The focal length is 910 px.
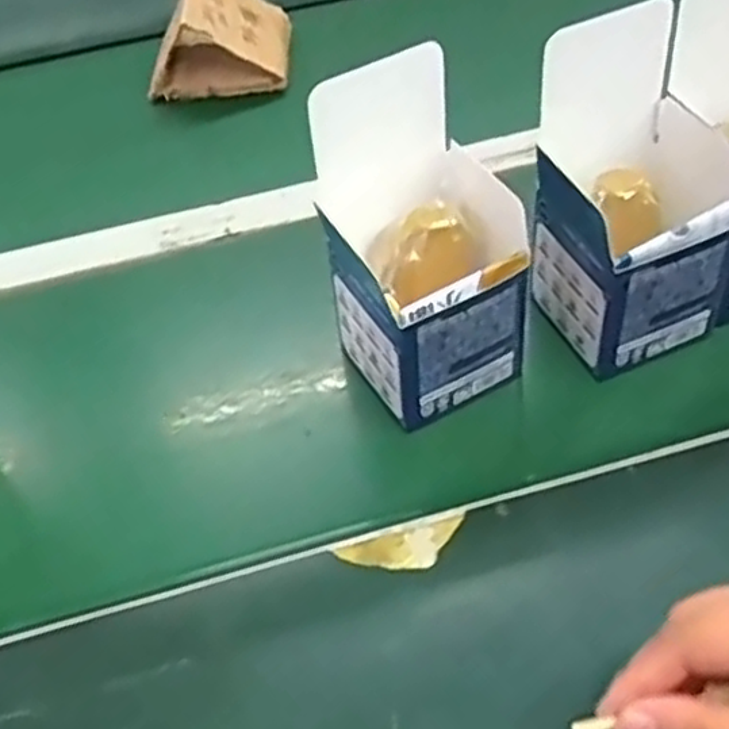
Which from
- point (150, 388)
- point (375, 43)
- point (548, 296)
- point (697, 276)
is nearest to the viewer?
point (697, 276)

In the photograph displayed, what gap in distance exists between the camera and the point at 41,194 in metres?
0.820

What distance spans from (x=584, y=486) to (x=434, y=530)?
83mm

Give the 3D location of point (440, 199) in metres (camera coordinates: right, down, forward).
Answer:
(0.043, -0.093, 0.506)

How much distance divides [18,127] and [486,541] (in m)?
0.581

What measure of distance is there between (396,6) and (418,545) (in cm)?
61.3

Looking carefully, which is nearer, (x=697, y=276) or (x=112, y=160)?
(x=697, y=276)

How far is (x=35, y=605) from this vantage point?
623 mm

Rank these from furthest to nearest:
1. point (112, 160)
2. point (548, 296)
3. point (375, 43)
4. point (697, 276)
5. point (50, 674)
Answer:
point (375, 43) > point (112, 160) > point (548, 296) > point (697, 276) > point (50, 674)

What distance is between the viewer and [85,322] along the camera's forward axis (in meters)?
1.404

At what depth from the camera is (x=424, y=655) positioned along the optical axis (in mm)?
441

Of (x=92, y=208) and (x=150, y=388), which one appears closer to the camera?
(x=92, y=208)

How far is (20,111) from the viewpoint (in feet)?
2.603

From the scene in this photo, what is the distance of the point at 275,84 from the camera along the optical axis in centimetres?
74.0

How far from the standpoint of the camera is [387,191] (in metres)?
0.504

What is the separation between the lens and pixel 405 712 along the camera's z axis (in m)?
0.426

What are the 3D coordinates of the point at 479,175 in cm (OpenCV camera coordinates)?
(6.1, -10.1, 47.8)

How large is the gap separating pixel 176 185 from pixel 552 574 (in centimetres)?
51.0

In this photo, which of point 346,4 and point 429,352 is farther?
point 346,4

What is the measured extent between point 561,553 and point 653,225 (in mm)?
187

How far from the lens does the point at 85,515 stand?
4.987 ft

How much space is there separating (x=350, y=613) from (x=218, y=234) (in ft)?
1.006

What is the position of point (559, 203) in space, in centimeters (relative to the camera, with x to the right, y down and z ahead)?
(10.4, -8.6, 48.1)
